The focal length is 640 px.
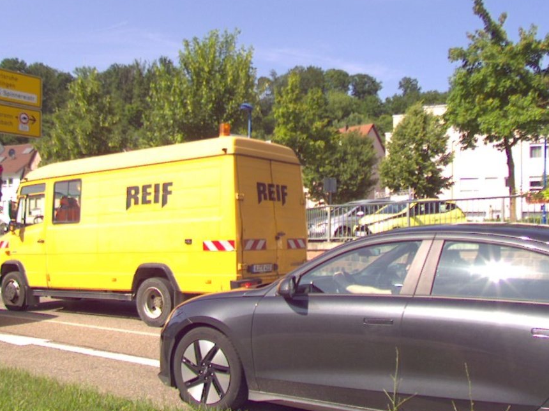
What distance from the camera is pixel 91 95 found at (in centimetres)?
3200

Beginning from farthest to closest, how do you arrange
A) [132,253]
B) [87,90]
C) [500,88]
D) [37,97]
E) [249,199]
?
[87,90], [37,97], [500,88], [132,253], [249,199]

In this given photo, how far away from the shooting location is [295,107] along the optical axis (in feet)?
87.1

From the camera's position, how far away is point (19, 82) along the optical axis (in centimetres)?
1943

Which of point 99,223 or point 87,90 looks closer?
point 99,223

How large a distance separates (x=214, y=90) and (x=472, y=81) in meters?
8.79

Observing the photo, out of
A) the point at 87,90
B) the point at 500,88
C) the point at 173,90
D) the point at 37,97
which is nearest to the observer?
the point at 500,88

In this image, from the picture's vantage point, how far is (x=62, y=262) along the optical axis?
10772 millimetres

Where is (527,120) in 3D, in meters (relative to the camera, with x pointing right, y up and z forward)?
(5.91, 1.94, 15.59)

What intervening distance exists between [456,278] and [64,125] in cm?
3078

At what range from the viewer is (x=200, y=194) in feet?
30.1

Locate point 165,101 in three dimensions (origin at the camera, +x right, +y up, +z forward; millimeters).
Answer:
(-3767, 3452, 21578)

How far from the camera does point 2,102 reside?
62.1 feet

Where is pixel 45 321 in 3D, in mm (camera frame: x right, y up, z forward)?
(-3822, -1887, 10311)

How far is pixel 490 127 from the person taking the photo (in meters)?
16.0

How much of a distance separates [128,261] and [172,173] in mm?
1555

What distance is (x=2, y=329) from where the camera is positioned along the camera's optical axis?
945 centimetres

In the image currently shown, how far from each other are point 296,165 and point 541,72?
1020 centimetres

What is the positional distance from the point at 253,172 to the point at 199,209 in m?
0.93

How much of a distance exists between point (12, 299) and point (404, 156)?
3143 cm

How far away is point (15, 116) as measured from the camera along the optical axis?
19.3 meters

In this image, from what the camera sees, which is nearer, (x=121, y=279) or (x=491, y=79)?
(x=121, y=279)

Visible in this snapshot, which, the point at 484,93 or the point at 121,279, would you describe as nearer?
the point at 121,279
